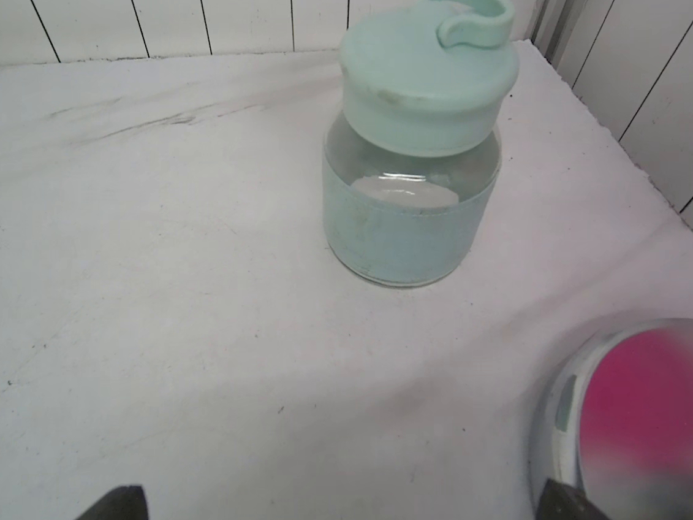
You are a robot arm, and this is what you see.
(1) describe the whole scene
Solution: A clear container with a mint lid and a mint lower section stands on a scuffed white surface, near white panelled walls with dark vertical lines. At the lower right is a round silvery object with a bright pink face, partly cut off by the frame. Dark gripper tips show at the bottom edge.
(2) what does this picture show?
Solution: A wrist camera view of a mint-lidded container and a round silver and pink object on a marked white surface.
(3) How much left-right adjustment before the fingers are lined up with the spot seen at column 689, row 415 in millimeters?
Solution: For the spot seen at column 689, row 415: 132 mm to the right.
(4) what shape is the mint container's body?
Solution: Roughly cylindrical
